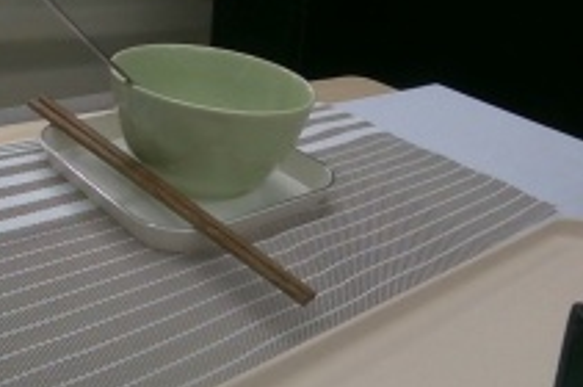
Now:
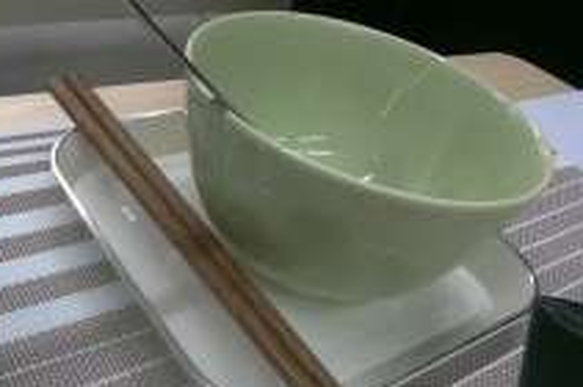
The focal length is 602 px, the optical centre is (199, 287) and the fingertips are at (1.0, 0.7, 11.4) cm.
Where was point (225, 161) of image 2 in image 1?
[136, 114]
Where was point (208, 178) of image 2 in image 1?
[130, 127]
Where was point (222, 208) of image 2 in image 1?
[140, 144]
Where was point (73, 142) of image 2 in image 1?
[49, 132]
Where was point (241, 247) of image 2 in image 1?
[156, 168]
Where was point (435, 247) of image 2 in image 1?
[254, 145]
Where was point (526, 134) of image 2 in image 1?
[303, 87]
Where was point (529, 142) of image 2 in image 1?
[302, 86]
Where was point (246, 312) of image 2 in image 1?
[160, 192]
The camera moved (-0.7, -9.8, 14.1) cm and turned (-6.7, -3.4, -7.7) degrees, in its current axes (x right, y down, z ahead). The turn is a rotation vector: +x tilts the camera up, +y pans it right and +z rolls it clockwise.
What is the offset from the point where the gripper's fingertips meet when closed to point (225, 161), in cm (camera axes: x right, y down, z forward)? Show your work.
In image 1: (136, 114)
Lens distortion: small
With the camera's turn undone = (136, 114) rotated by (6.7, 3.4, 7.7) degrees = (199, 31)
Shift in y = 31 - 161 = -130 px
Pixels from centre = 31 - 287 = -256 px
Depth = (focal length × move down - pixels from centre × move ahead) / shift = (602 × (-9.8) - (-256) × 14.1) / (-130) = (-5899.6 - (-3609.6)) / (-130) = -2290 / (-130) = 17.6 cm
Right of the camera = (x - centre x) × depth / focal length = (225 - 199) × 17.6 / 602 = 0.8 cm
Down from the camera = (y - centre y) × depth / focal length = (161 - 287) × 17.6 / 602 = -3.7 cm
Offset = (right, down, depth) - fingertips = (0.8, -3.7, 17.6) - (1.0, 0.7, 11.4) = (-0.2, -4.4, 6.2) cm
Would the fingertips close on that exact spot? no
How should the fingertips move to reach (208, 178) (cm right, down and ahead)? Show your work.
In image 1: (130, 127)
Lens distortion: small
With the camera's turn undone = (130, 127) rotated by (6.7, 3.4, 7.7) degrees = (192, 44)
Shift in y = 44 - 178 = -134 px
Pixels from centre = 44 - 287 = -243 px
Depth = (focal length × move down - pixels from centre × move ahead) / shift = (602 × (-9.8) - (-243) × 14.1) / (-134) = (-5899.6 - (-3426.3)) / (-134) = -2473.3 / (-134) = 18.5 cm
Right of the camera = (x - centre x) × depth / focal length = (208 - 199) × 18.5 / 602 = 0.3 cm
Down from the camera = (y - centre y) × depth / focal length = (178 - 287) × 18.5 / 602 = -3.3 cm
Offset = (right, down, depth) - fingertips = (0.3, -3.3, 18.5) - (1.0, 0.7, 11.4) = (-0.7, -4.0, 7.1) cm
Would the fingertips close on that exact spot? no
